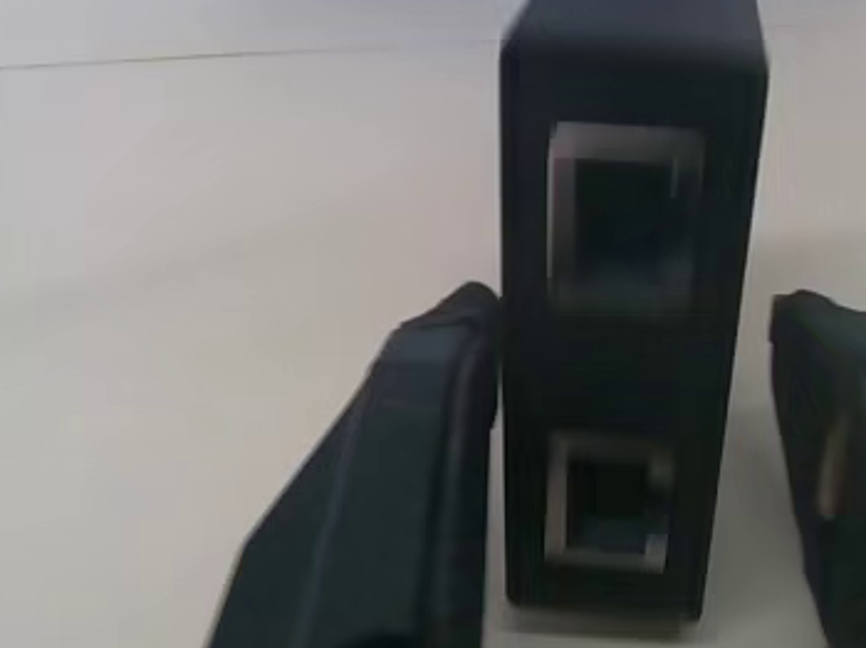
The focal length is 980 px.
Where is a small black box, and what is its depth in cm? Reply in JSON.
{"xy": [634, 65], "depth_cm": 7.8}
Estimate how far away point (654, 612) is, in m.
0.094
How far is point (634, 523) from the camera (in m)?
0.098
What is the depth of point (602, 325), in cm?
8.8
